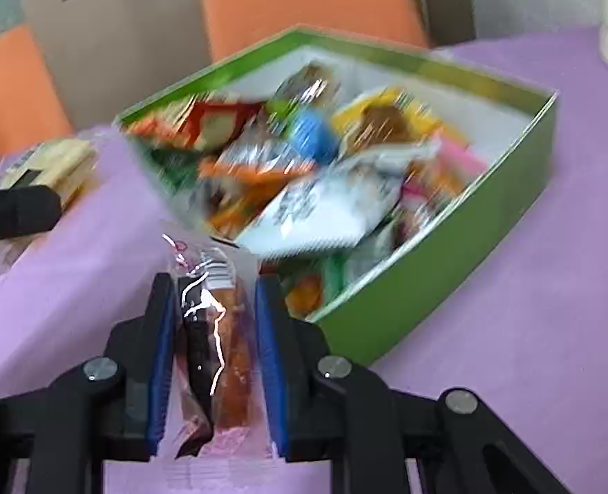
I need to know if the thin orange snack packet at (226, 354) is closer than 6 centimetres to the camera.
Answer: no
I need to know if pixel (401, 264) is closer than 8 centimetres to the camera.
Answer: no
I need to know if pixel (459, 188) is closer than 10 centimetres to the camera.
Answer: no
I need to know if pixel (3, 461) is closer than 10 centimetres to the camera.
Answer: yes
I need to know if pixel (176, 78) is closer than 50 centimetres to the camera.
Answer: no
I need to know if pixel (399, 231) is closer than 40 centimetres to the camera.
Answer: yes
